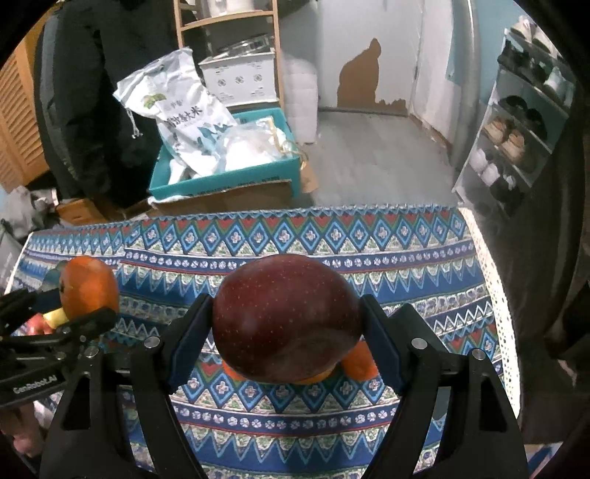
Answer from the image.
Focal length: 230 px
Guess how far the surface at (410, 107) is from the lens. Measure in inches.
About 52.5 inches.
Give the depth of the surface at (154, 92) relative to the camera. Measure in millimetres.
It's about 375 millimetres away.
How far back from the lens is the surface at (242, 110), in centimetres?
Estimated at 62.6 centimetres.
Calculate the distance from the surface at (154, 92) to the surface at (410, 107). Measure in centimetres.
Estimated: 170.8 centimetres.
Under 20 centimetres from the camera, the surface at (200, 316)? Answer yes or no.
yes
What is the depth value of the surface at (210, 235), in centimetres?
Looks like 32.7 centimetres.
